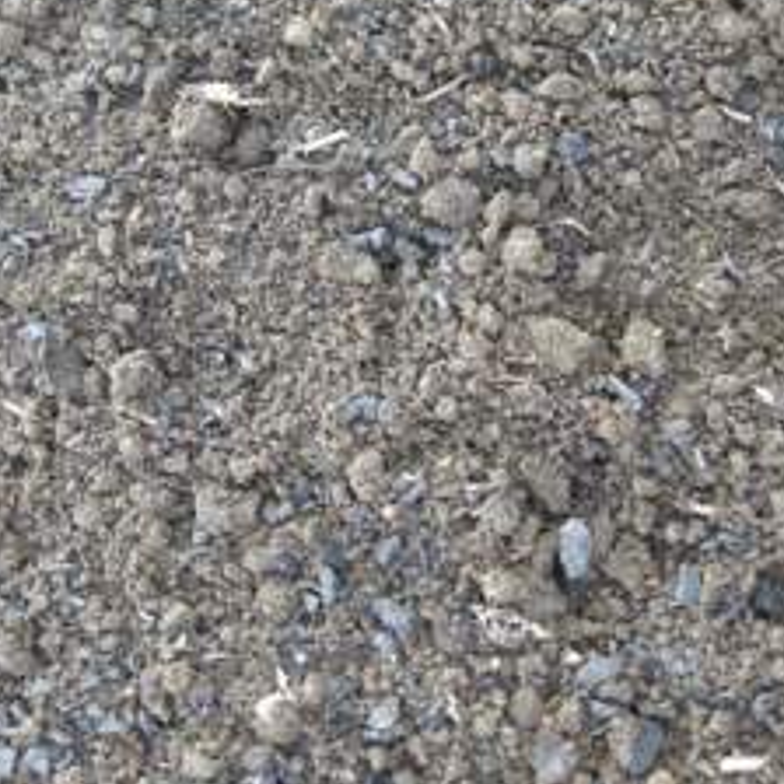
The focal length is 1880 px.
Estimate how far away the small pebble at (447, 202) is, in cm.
75.0
